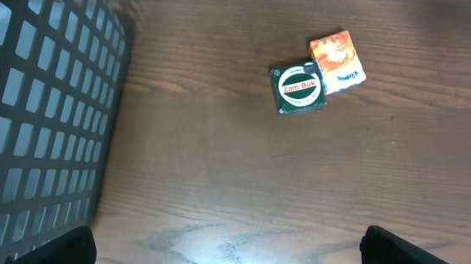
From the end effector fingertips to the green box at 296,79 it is 31.7 centimetres.
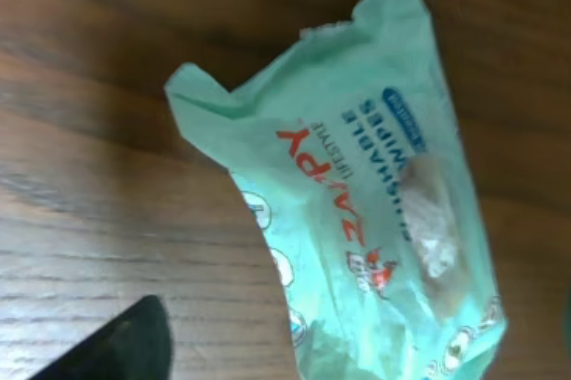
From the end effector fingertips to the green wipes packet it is 4.0 centimetres.
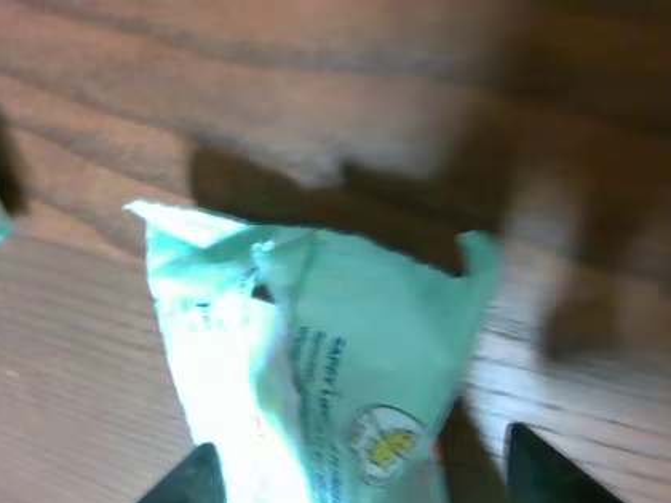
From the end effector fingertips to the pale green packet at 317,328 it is 2.7 centimetres.
